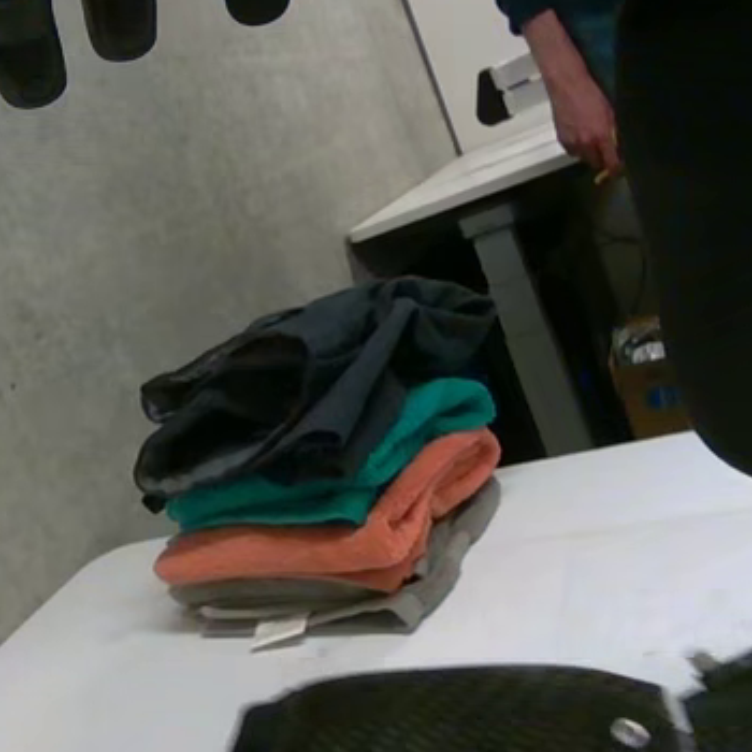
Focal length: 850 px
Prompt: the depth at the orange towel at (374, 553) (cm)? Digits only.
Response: 51.7

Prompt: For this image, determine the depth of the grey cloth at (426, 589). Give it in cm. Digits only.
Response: 55.1

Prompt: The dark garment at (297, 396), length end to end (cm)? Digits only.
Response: 26.7

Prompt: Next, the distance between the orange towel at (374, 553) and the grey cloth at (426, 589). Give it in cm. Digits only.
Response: 6.0

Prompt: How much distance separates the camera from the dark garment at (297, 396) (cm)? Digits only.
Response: 55.4

